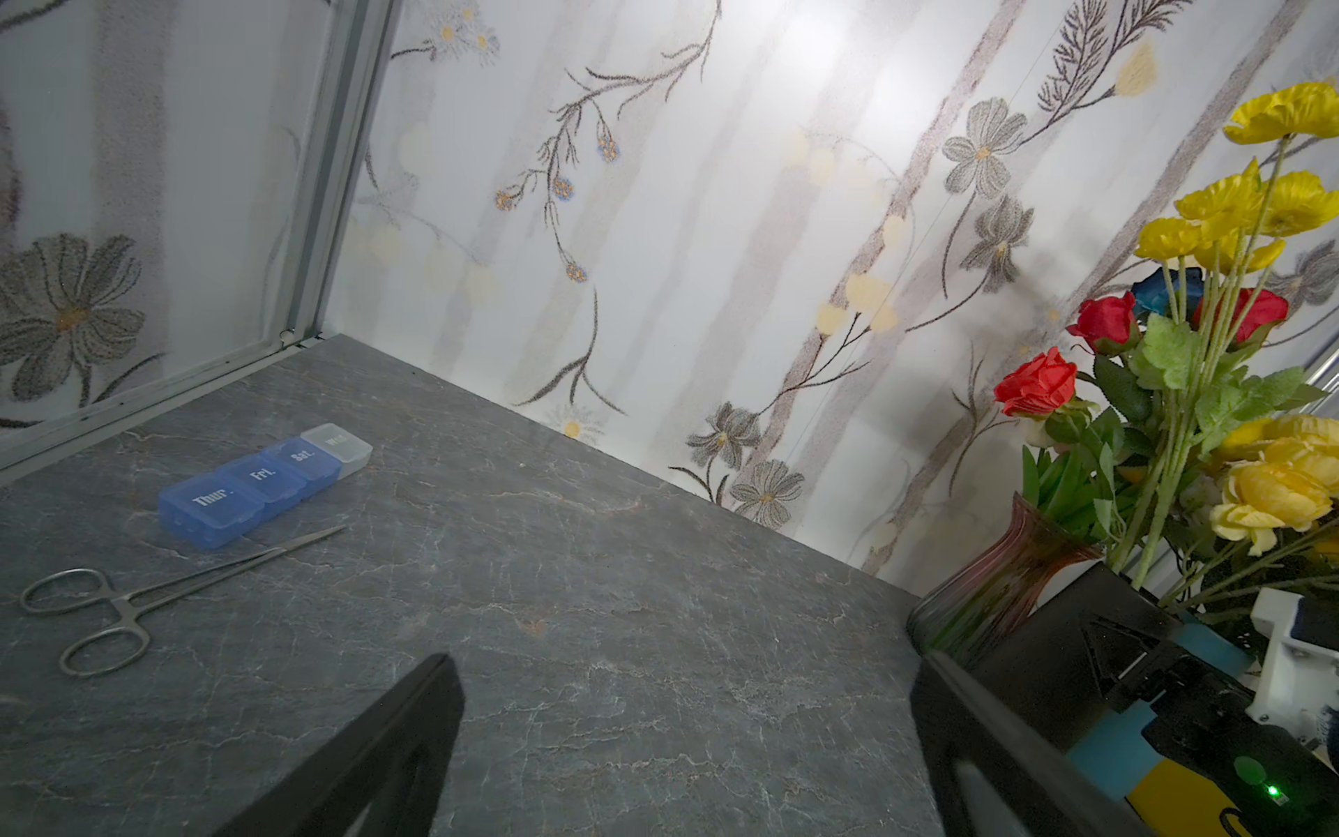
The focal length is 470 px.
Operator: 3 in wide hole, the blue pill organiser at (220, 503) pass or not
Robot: yes
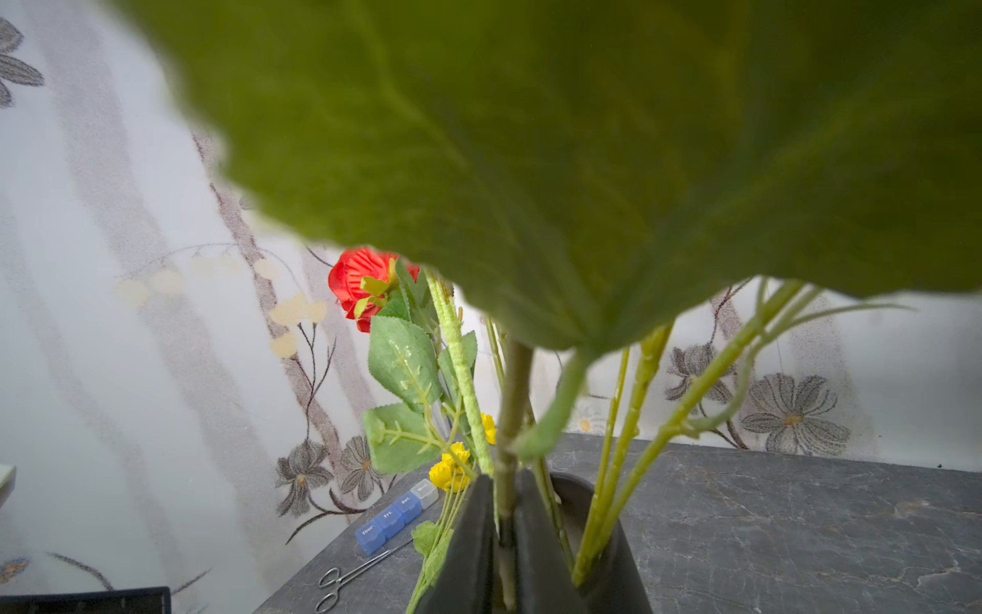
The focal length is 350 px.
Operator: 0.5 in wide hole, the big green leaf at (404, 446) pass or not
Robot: no
